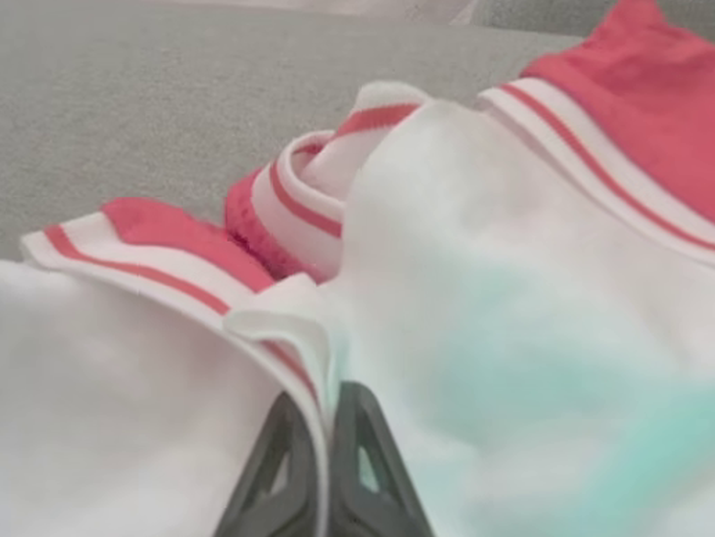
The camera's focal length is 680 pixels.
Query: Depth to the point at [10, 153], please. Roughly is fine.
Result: Maybe 9 inches.
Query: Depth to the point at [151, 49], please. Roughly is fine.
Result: Maybe 12 inches.
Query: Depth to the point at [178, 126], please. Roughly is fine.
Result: Maybe 9 inches.
